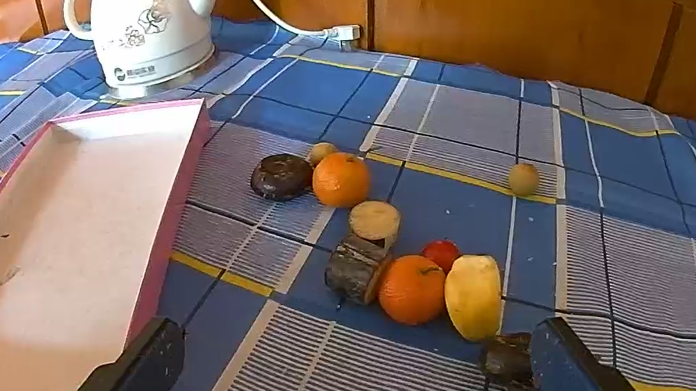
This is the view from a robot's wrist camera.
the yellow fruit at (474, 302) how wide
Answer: 3.0 cm.
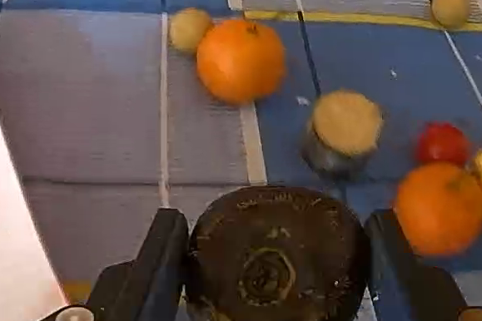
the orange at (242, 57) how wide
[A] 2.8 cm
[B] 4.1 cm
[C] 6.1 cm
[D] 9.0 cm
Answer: B
